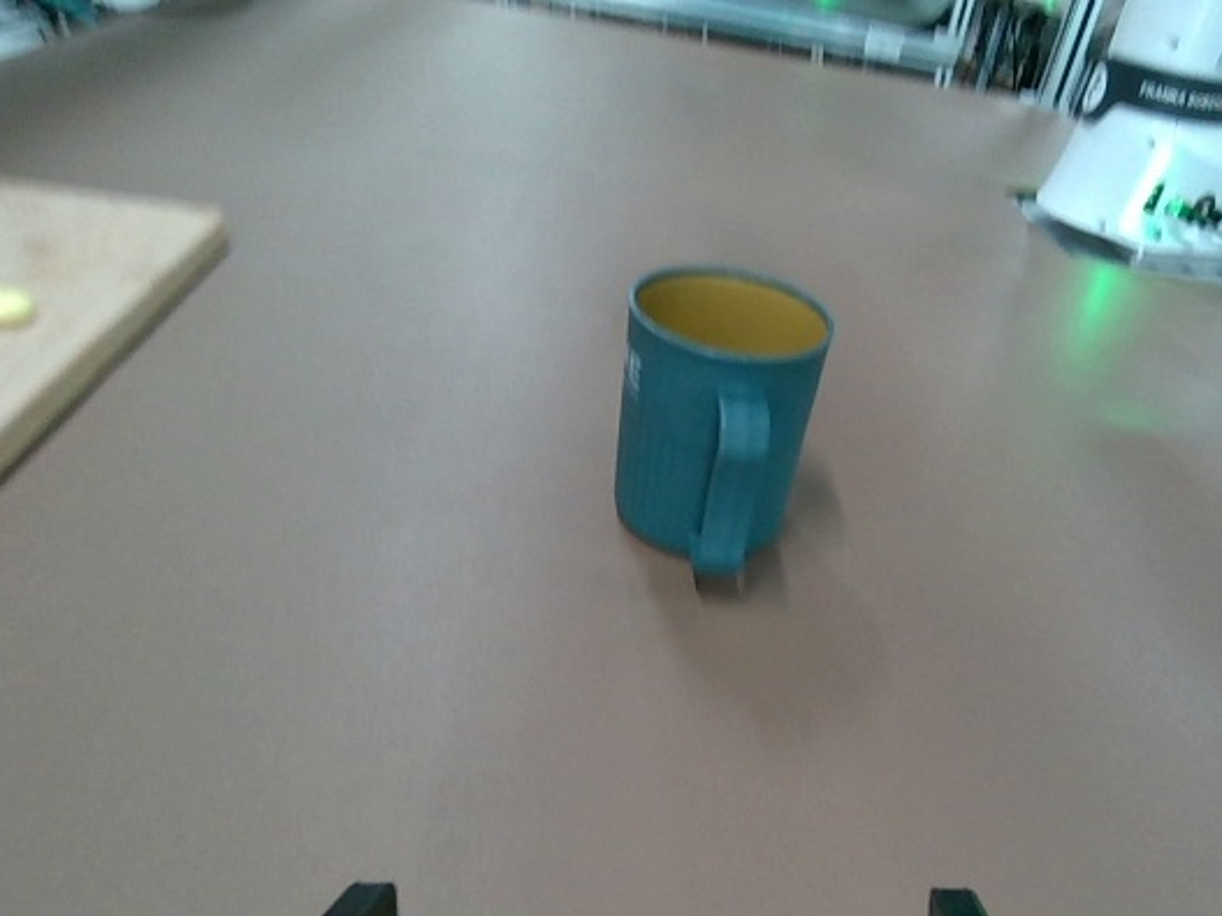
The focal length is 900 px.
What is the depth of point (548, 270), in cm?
59.2
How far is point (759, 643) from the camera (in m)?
0.345
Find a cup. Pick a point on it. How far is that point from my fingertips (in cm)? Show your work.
Where the fingertips would meet: pixel (667, 906), depth ≈ 16.4 cm
Cup: pixel (745, 434), depth ≈ 31.9 cm
Forward = object depth − fingertip depth = 31.9 − 16.4 = 15.5 cm
Right of the fingertips ≈ 1.8 cm
Down from the fingertips ≈ -10.9 cm
Total distance = √(forward² + right² + down²) = √(15.5² + 1.8² + (-10.9)²) = 19.0 cm
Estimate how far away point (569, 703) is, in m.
0.305
